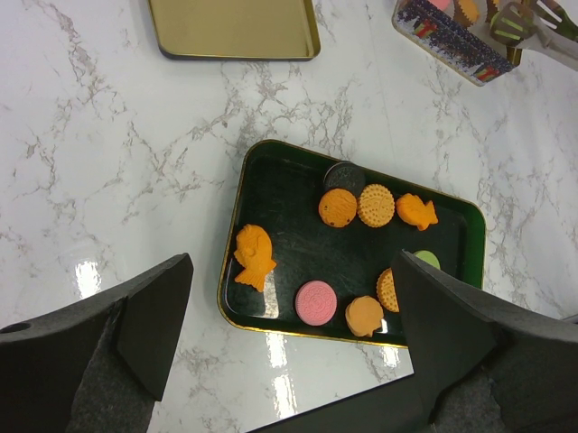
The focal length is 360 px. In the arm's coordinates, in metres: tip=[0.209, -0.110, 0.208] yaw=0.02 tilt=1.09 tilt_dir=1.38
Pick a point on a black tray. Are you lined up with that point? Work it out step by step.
Black tray: pixel (280, 193)
Where the gripper would land if it went straight down: (219, 271)
Offset right in the image: about 0.063 m
Offset up in the image: about 0.080 m
Image right, in the arm's axes = (cos(yaw), sin(yaw)) = (cos(0.02), sin(0.02)) = (1.000, 0.020)
Image up, in the arm's axes = (-sin(yaw), cos(yaw)) = (-0.020, 1.000)
Move = offset right * image right + offset up * image up = 0.063 * (1.000, 0.020) + 0.080 * (-0.020, 1.000) = (0.061, 0.081) m
Target = tip + move = (0.209, -0.110) + (0.061, 0.081) = (0.270, -0.029) m
Distance to move = sqrt(0.061^2 + 0.081^2) = 0.101 m
Lined up (within 0.02 m)? 0.101 >= 0.02, so no
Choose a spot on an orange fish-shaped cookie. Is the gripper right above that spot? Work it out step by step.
Orange fish-shaped cookie: pixel (254, 253)
Where the gripper would land if it went straight down: (219, 271)
Offset right in the image: about 0.032 m
Offset up in the image: about 0.017 m
Image right, in the arm's axes = (cos(yaw), sin(yaw)) = (cos(0.02), sin(0.02)) = (1.000, 0.020)
Image up, in the arm's axes = (-sin(yaw), cos(yaw)) = (-0.020, 1.000)
Move = offset right * image right + offset up * image up = 0.032 * (1.000, 0.020) + 0.017 * (-0.020, 1.000) = (0.032, 0.018) m
Target = tip + move = (0.209, -0.110) + (0.032, 0.018) = (0.241, -0.092) m
Distance to move = sqrt(0.032^2 + 0.018^2) = 0.037 m
Lined up (within 0.02 m)? 0.037 >= 0.02, so no
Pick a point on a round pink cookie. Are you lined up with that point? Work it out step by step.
Round pink cookie: pixel (316, 302)
Where the gripper would land if it went straight down: (219, 271)
Offset right in the image: about 0.100 m
Offset up in the image: about -0.031 m
Image right, in the arm's axes = (cos(yaw), sin(yaw)) = (cos(0.02), sin(0.02)) = (1.000, 0.020)
Image up, in the arm's axes = (-sin(yaw), cos(yaw)) = (-0.020, 1.000)
Move = offset right * image right + offset up * image up = 0.100 * (1.000, 0.020) + (-0.031) * (-0.020, 1.000) = (0.101, -0.029) m
Target = tip + move = (0.209, -0.110) + (0.101, -0.029) = (0.310, -0.139) m
Distance to move = sqrt(0.101^2 + (-0.029)^2) = 0.105 m
Lined up (within 0.02 m)? 0.105 >= 0.02, so no
